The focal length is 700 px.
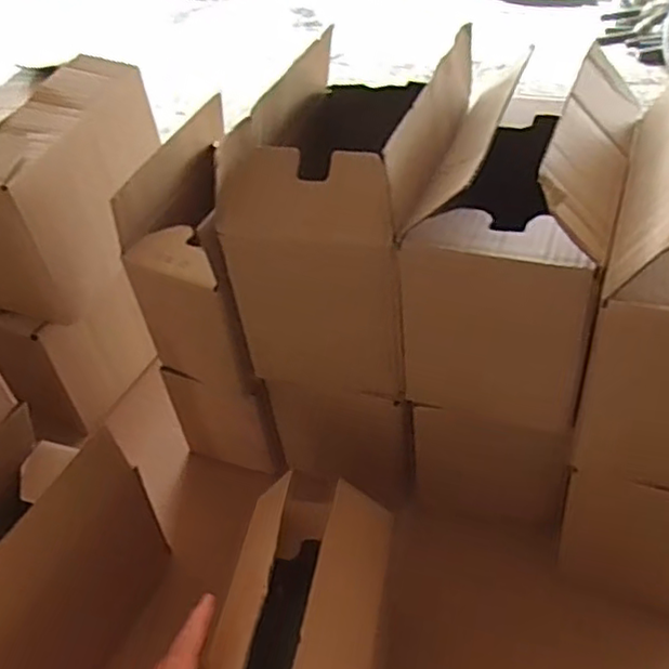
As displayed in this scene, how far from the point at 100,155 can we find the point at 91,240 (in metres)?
0.082

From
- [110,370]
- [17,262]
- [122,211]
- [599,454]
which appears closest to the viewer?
[599,454]

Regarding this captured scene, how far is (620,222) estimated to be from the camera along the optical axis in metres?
0.449

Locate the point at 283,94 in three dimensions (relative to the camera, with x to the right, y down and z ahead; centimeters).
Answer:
(-4.0, -18.7, 54.2)

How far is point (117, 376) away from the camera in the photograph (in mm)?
807

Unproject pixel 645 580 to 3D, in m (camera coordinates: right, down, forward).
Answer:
(0.236, 0.187, 0.528)

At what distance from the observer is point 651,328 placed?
0.408m

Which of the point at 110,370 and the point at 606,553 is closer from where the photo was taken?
the point at 606,553

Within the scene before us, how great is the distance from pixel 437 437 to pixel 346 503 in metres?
0.116

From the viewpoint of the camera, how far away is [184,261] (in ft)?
1.866

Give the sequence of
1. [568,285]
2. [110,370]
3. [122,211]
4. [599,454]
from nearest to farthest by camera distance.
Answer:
[568,285], [599,454], [122,211], [110,370]

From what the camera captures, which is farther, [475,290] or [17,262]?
[17,262]

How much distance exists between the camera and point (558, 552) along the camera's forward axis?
54.4 cm

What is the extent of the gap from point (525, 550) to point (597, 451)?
0.114m

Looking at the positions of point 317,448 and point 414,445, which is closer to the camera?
point 414,445

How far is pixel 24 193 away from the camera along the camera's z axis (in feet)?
1.919

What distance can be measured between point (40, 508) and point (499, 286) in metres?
0.358

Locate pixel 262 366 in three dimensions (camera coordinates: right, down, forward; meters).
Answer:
(-0.062, 0.028, 0.603)

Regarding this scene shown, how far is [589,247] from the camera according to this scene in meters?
0.424

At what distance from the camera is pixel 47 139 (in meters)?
0.611

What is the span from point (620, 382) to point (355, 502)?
19.7cm

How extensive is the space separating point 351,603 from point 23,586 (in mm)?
235

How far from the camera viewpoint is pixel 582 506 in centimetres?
52.9
